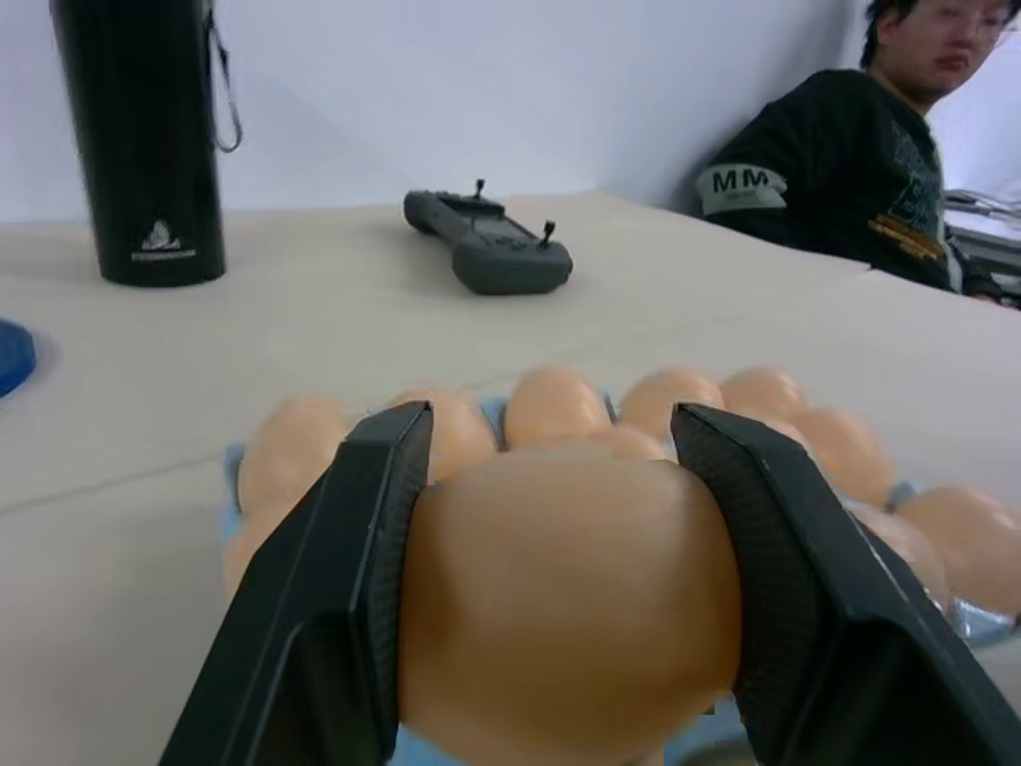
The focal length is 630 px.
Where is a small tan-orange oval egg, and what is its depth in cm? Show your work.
Location: (554, 402)
Opposite edges: (507, 412), (599, 393)
Span in pixels = √((599 - 507)² + (412 - 393)²) = 94 px
Physical span ≈ 3.5 cm
Depth = focal length · physical span / span in pixels = 630 · 3.5 / 94 = 23.5 cm
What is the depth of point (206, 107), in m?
0.385
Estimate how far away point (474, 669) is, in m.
0.069
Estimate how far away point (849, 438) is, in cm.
22.0
